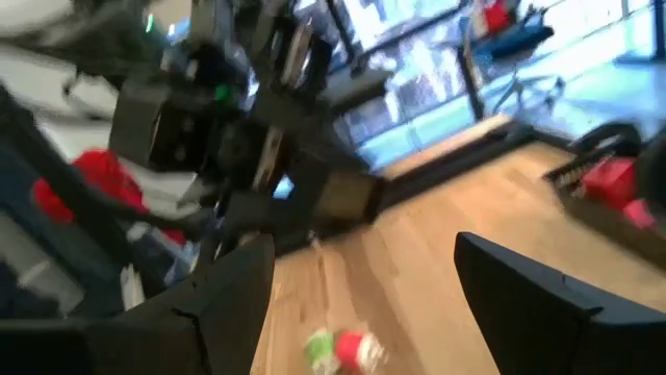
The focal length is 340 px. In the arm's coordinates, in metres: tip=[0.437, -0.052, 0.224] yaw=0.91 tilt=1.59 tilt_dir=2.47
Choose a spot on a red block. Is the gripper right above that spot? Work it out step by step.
Red block: at (607, 181)
Spot straight below the gripper: below the image
Offset right in the image ≈ 0.213 m
Offset up in the image ≈ 0.224 m
Image right, in the arm's axes = (cos(yaw), sin(yaw)) = (cos(0.91), sin(0.91)) = (0.614, 0.790)
Image up, in the arm's axes = (-sin(yaw), cos(yaw)) = (-0.790, 0.614)
Move = offset right × image right + offset up × image up = 0.213 × (0.614, 0.790) + 0.224 × (-0.790, 0.614) = (-0.046, 0.306) m
Target = tip + move = (0.437, -0.052) + (-0.046, 0.306) = (0.391, 0.254) m
Length of the move = √((-0.046)² + 0.306²) = 0.309 m
Lined up (within 0.02 m)? 0.309 ≥ 0.02, so no
